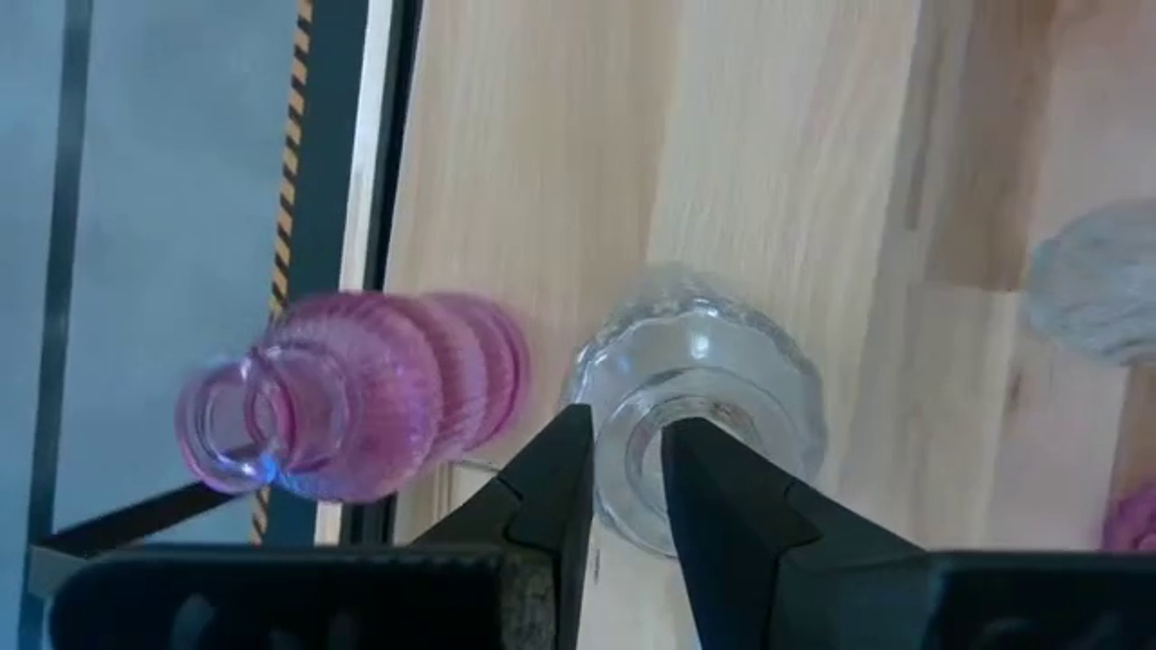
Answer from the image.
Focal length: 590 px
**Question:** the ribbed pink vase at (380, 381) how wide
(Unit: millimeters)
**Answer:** 55 mm or so.

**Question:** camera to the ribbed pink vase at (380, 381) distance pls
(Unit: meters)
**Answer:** Roughly 0.150 m from the viewpoint.

